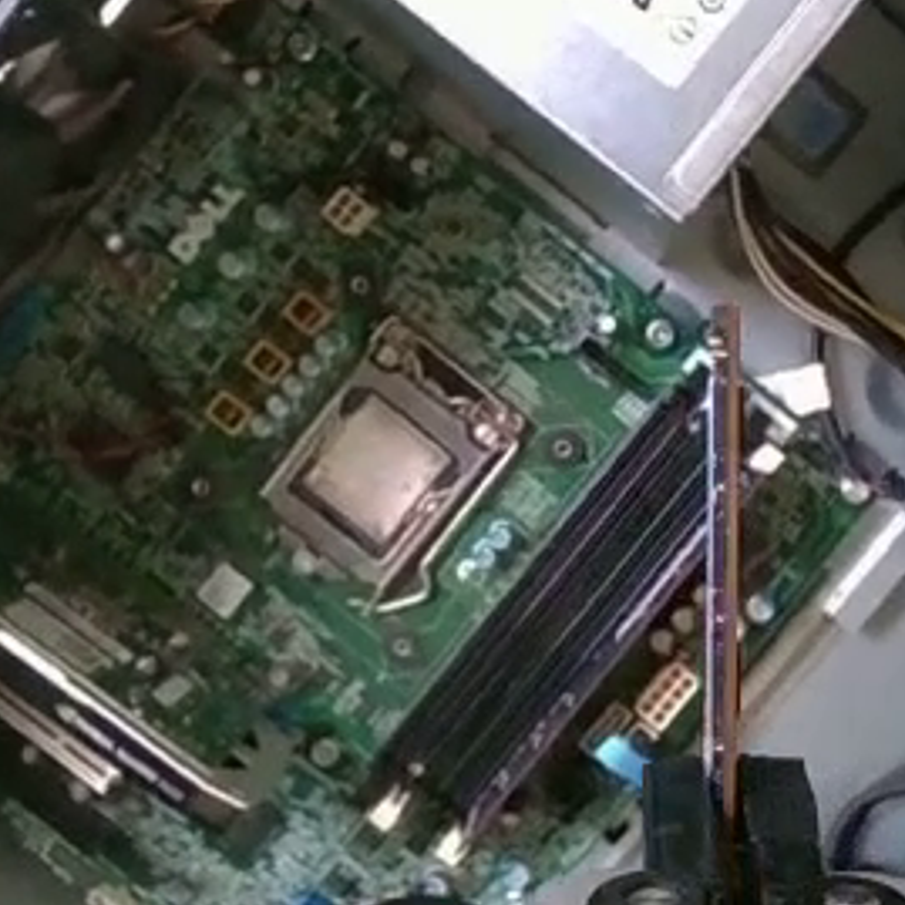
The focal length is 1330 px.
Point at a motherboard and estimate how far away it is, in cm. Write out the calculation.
Location: (274, 580)
Edge pixels: (18, 832), (534, 189)
Apparent size = √((534 - 18)² + (832 - 189)²) = 824 px
Physical size ≈ 24.5 cm
Depth = focal length · physical size / apparent size = 1330 · 24.5 / 824 = 39.5 cm
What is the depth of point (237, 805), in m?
0.324
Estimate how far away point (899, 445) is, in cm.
39.8
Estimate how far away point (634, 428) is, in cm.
37.9
